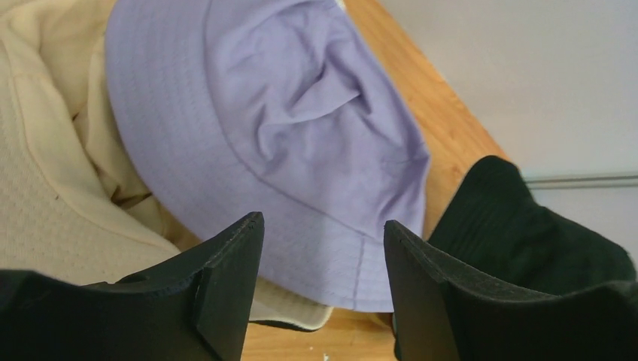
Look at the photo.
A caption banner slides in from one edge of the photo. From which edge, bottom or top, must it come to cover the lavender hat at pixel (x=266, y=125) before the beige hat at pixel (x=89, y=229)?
Top
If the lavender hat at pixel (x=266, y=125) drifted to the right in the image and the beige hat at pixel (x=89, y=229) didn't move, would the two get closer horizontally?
No
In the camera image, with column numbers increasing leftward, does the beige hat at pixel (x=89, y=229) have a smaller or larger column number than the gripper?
Larger
